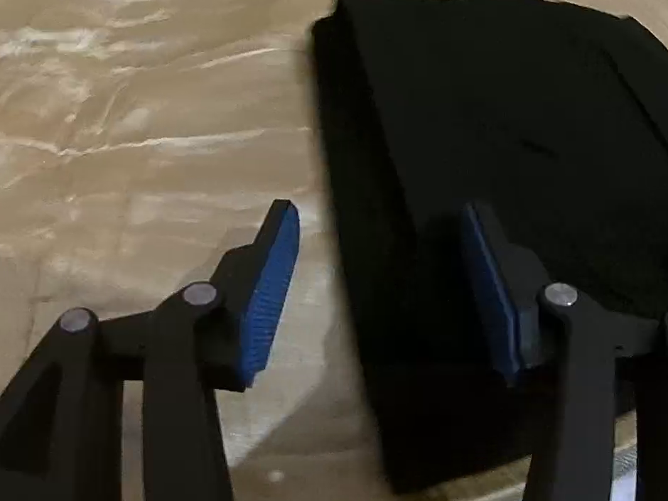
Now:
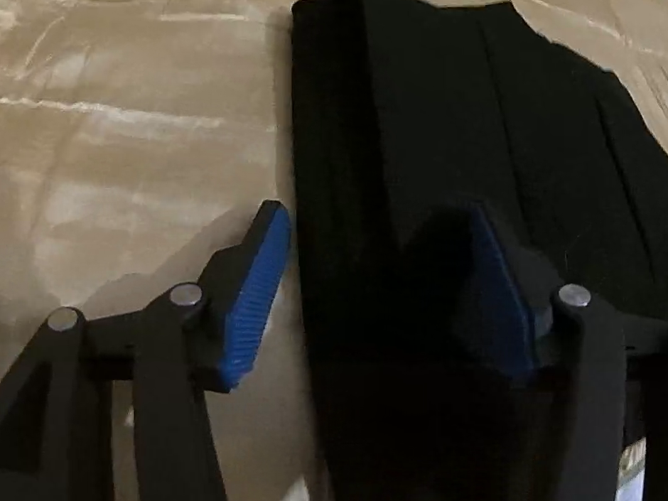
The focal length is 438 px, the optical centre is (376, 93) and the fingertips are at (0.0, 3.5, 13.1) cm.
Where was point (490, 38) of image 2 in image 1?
[487, 15]
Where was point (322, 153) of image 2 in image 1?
[344, 137]
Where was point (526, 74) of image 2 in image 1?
[532, 41]
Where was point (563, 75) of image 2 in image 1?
[567, 31]
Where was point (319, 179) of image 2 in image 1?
[347, 162]
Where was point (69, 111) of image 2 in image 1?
[140, 147]
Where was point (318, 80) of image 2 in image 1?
[335, 83]
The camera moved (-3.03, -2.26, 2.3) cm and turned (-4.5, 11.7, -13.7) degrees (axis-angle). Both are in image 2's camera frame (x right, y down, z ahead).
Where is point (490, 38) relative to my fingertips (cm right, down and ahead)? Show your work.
Same point in image 1: (487, 15)
Lens distortion: small
With the camera's turn undone = (487, 15) rotated by (4.5, -11.7, 13.7) degrees = (416, 0)
Shift in x = 416 - 490 = -74 px
Pixels from centre = 416 - 376 = 40 px
Depth = (focal length * move right - pixels from centre * move ahead) / shift = (438 * (-3.03) - 40 * 2.3) / (-74) = (-1327.14 - 92) / (-74) = -1419.14 / (-74) = 19.2 cm
Right of the camera = (x - centre x) * depth / focal length = (490 - 376) * 19.2 / 438 = 5.0 cm
Down from the camera = (y - centre y) * depth / focal length = (38 - 93) * 19.2 / 438 = -2.4 cm
Offset = (right, down, depth) - fingertips = (5.0, -2.4, 19.2) - (0.0, 3.5, 13.1) = (5.0, -5.9, 6.1) cm
Would closing now pinch that exact spot? no
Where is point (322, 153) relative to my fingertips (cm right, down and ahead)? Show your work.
Same point in image 1: (344, 137)
Lens distortion: small
With the camera's turn undone = (344, 137) rotated by (4.5, -11.7, 13.7) degrees = (247, 84)
Shift in x = 247 - 322 = -75 px
Pixels from centre = 247 - 376 = -129 px
Depth = (focal length * move right - pixels from centre * move ahead) / shift = (438 * (-3.03) - (-129) * 2.3) / (-75) = (-1327.14 - (-296.7)) / (-75) = -1030.44 / (-75) = 13.7 cm
Right of the camera = (x - centre x) * depth / focal length = (322 - 376) * 13.7 / 438 = -1.7 cm
Down from the camera = (y - centre y) * depth / focal length = (153 - 93) * 13.7 / 438 = 1.9 cm
Offset = (right, down, depth) - fingertips = (-1.7, 1.9, 13.7) - (0.0, 3.5, 13.1) = (-1.7, -1.6, 0.6) cm
Would closing now pinch that exact spot? maybe
